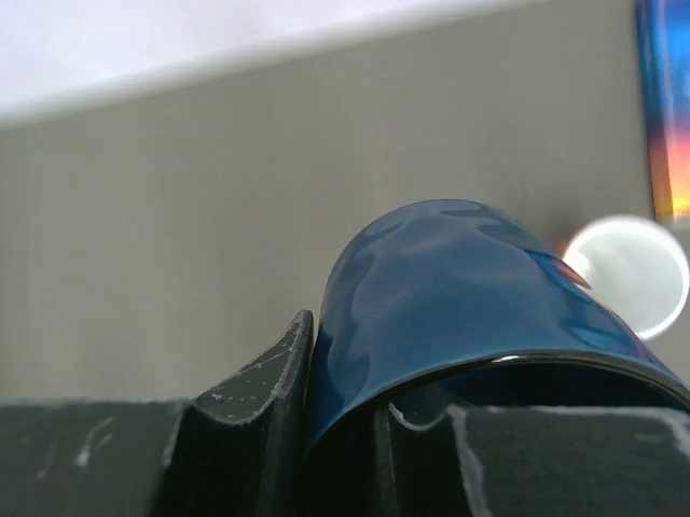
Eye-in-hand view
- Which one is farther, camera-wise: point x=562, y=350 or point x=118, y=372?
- Point x=118, y=372
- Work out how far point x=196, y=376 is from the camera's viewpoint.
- ~41.6 centimeters
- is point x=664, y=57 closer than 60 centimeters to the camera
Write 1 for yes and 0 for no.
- 1
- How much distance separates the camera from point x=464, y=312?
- ~8.5 centimeters
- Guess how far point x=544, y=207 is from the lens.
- ~38.2 centimeters
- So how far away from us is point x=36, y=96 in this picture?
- ~44.5 centimeters
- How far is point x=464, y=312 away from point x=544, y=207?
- ~34.3 centimeters
